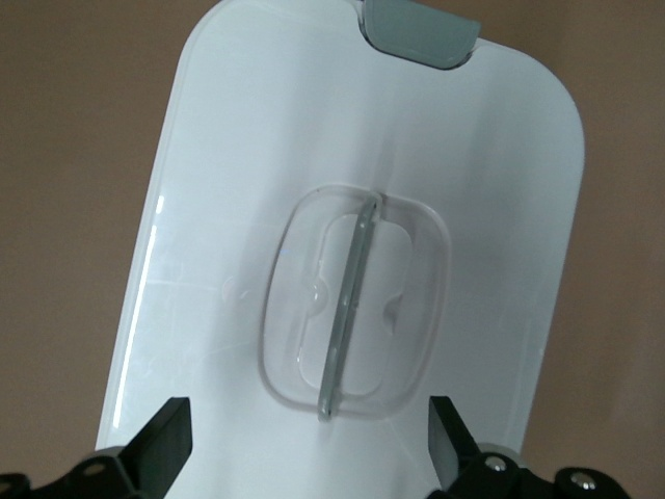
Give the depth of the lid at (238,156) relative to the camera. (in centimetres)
20.5 centimetres
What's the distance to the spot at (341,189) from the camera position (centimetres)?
21.3 centimetres
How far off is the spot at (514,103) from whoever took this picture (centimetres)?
22.4 centimetres
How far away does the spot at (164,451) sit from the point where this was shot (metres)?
0.128 metres
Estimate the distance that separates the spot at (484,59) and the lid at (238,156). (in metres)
0.144 metres
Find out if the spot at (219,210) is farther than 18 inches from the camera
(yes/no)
no
